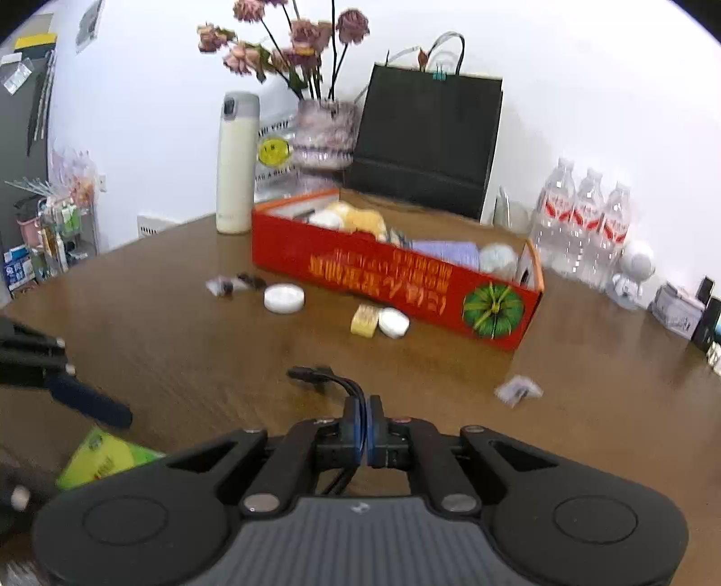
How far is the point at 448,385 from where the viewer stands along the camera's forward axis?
258mm

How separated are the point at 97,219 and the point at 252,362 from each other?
1754mm

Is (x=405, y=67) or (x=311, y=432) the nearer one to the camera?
(x=311, y=432)

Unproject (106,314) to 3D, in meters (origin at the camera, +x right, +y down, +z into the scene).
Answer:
(-0.262, -0.011, 0.271)

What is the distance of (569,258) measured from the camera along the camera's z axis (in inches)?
21.99

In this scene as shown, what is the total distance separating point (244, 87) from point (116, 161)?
825 millimetres

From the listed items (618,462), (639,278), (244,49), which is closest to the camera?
(618,462)

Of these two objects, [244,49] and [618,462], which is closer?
[618,462]

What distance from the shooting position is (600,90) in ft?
1.303

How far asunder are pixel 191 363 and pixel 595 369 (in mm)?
397

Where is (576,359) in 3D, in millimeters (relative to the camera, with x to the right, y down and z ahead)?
(238, 38, 318)

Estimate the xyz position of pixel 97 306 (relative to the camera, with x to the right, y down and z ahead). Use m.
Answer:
(-0.288, -0.020, 0.280)

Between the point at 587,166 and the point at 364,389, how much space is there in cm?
61.1

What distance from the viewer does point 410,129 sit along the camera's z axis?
0.519 m

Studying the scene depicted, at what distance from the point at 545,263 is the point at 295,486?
66.6 cm

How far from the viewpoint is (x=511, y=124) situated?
1.701ft

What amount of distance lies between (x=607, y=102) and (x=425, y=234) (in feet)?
1.576

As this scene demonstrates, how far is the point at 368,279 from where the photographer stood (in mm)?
339

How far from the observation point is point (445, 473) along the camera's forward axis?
66 millimetres

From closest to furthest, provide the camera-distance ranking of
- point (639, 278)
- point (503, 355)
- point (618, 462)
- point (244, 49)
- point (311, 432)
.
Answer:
point (311, 432), point (618, 462), point (503, 355), point (244, 49), point (639, 278)

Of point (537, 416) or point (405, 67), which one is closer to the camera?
point (537, 416)

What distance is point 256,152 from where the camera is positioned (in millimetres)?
456

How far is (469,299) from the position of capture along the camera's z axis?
0.989 feet
